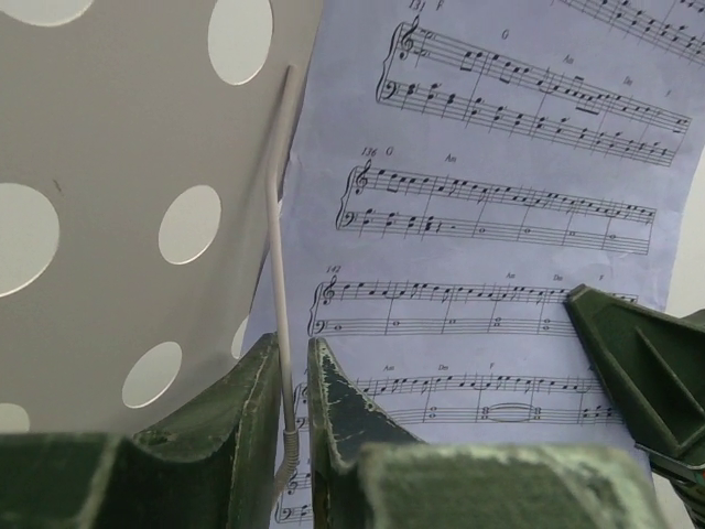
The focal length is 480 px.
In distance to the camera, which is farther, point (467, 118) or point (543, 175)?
point (543, 175)

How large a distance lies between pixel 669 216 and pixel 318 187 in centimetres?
17.1

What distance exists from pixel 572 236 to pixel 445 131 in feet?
0.271

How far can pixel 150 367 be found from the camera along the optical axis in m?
0.121

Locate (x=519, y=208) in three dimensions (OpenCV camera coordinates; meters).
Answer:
(0.065, -0.022, 0.190)

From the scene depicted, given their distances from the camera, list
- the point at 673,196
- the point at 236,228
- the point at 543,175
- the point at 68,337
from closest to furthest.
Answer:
the point at 68,337
the point at 236,228
the point at 543,175
the point at 673,196

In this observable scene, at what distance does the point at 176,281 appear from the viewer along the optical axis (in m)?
0.116

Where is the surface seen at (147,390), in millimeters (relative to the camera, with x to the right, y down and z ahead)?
(-56, 34, 124)

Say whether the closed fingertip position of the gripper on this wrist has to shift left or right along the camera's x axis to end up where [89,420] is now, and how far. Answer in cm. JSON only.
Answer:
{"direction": "left", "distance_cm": 4.5}

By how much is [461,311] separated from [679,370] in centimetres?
10.8

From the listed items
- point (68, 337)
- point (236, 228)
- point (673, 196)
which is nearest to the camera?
point (68, 337)

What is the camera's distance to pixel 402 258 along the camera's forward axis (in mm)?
176

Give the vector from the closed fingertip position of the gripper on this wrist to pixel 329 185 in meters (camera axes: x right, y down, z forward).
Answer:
(0.011, -0.050, 0.004)

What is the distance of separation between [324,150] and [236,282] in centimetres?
4.8

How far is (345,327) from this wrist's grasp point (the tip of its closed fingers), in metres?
0.031

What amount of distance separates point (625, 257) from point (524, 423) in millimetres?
87

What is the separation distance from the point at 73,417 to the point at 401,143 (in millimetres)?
121

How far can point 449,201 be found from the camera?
0.573 ft

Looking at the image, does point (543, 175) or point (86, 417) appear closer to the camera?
point (86, 417)

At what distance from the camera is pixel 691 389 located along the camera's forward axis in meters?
0.218

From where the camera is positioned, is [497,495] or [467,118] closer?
[497,495]

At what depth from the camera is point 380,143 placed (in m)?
0.152

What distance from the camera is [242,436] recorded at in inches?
2.89

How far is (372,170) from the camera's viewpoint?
0.508 ft

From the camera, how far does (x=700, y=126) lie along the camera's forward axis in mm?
219

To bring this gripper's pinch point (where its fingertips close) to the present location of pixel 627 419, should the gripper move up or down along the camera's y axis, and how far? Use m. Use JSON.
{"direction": "down", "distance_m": 0.044}

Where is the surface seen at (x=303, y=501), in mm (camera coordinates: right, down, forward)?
(-19, 93, 183)
